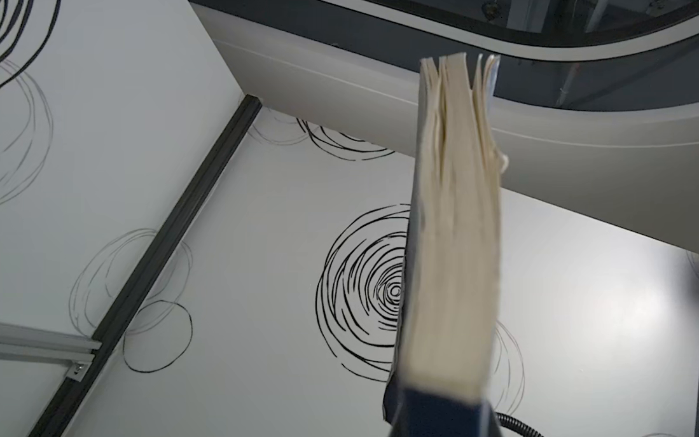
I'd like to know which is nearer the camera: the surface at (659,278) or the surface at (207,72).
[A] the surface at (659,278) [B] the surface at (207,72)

A

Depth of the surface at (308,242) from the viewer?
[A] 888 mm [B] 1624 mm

A

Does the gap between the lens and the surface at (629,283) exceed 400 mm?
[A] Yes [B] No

A

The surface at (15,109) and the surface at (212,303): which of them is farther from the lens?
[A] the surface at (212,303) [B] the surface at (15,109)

A

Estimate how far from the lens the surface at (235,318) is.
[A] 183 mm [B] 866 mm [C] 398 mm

B

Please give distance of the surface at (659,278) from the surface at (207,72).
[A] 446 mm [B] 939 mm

B

